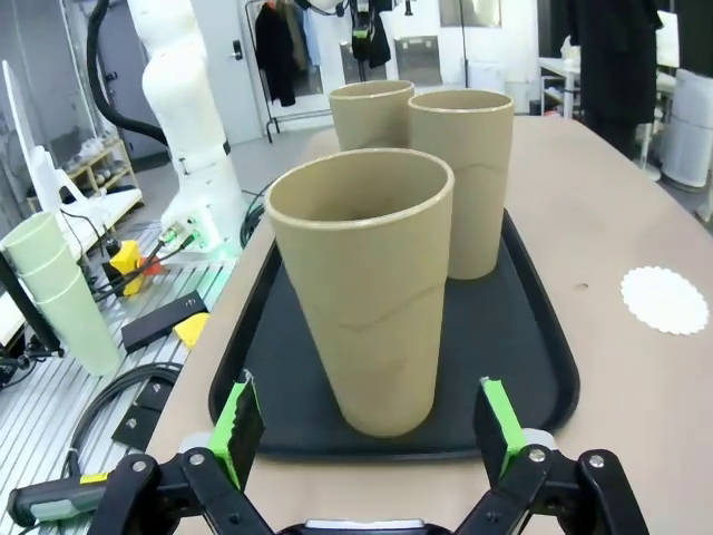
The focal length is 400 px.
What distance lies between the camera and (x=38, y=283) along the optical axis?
1.325ft

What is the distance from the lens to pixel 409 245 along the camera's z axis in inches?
6.18

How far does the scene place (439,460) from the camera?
0.755 ft

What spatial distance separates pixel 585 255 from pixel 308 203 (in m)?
0.305

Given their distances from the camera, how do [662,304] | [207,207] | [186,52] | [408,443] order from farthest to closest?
[207,207]
[186,52]
[662,304]
[408,443]

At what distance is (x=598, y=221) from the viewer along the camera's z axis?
42.4 cm

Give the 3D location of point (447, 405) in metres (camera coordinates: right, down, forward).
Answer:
(0.056, 0.085, 0.257)

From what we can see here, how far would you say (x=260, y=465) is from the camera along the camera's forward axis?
24.1 cm

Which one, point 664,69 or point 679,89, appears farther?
point 664,69

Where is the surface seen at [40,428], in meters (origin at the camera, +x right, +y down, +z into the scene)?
(-0.483, 0.226, 0.435)

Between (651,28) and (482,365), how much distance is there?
207.6 cm

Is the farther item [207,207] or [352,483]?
[207,207]

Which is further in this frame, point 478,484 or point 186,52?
point 186,52

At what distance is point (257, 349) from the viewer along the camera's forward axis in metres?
0.324

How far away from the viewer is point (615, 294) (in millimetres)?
321

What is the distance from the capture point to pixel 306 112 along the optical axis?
3779mm

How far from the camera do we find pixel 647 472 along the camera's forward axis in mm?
188

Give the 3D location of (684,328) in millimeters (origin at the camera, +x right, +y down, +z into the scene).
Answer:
(278, 44, 271)

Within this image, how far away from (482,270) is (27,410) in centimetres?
69.5

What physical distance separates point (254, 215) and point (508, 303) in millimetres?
585

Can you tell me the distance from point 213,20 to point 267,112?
3.676 ft

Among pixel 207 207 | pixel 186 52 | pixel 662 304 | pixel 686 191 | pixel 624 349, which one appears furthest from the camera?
pixel 686 191

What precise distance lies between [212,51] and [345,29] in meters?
1.326
